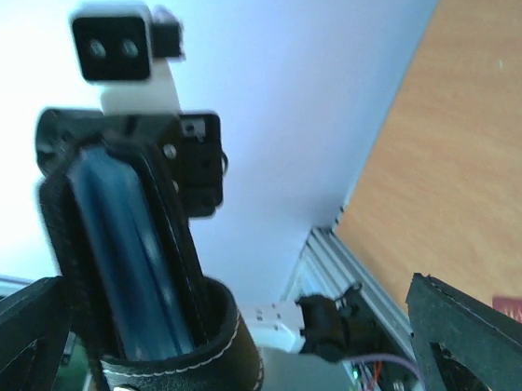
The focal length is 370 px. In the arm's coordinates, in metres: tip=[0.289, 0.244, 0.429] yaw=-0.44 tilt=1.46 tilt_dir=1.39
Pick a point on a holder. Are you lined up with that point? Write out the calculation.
Holder: pixel (141, 251)
Spot straight below the gripper: (238, 294)
Offset right in the picture ≈ 0.002 m
Offset up in the picture ≈ 0.004 m
Picture right, in the arm's axes = (cos(yaw), sin(yaw)) = (cos(-0.44), sin(-0.44)) = (0.905, -0.426)
Picture up, in the arm's axes = (-sin(yaw), cos(yaw)) = (0.426, 0.905)
Move = offset right · picture right + offset up · picture up = 0.002 · (0.905, -0.426) + 0.004 · (0.426, 0.905) = (0.004, 0.003) m
New position = tip + move = (0.289, 0.244) + (0.004, 0.003) = (0.293, 0.247) m
Length of the move = √(0.004² + 0.003²) = 0.005 m
Lined up (within 0.02 m)? 0.005 < 0.02, so yes
